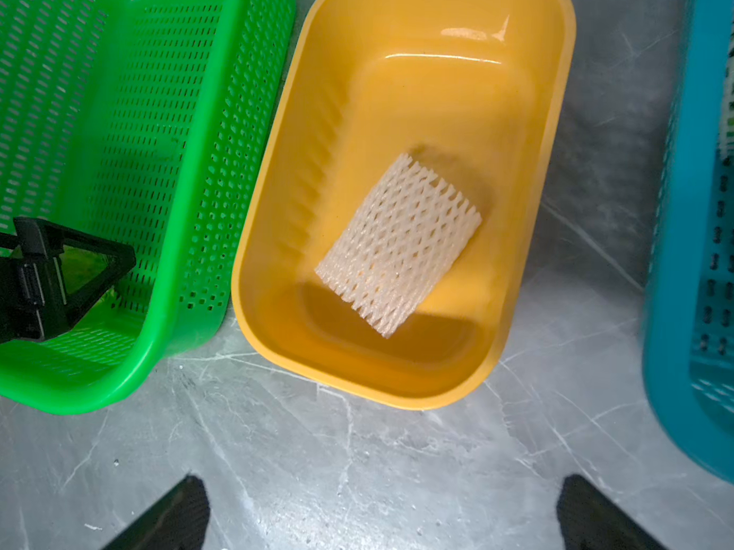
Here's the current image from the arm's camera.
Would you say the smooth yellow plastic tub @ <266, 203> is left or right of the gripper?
Left, as far as I can tell.
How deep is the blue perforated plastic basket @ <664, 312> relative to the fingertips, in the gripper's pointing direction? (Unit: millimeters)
Approx. 49 mm.
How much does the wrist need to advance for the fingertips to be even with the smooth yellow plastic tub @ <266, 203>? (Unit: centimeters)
Around 16.1 cm to go.
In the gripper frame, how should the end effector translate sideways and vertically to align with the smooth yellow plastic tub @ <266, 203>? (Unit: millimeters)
Move 68 mm left and 35 mm up.
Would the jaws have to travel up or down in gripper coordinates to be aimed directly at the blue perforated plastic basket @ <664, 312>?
It's up.
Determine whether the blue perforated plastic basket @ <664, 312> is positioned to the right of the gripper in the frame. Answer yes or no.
yes
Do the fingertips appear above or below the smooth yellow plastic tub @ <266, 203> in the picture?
In the picture, the fingertips are below the smooth yellow plastic tub @ <266, 203>.
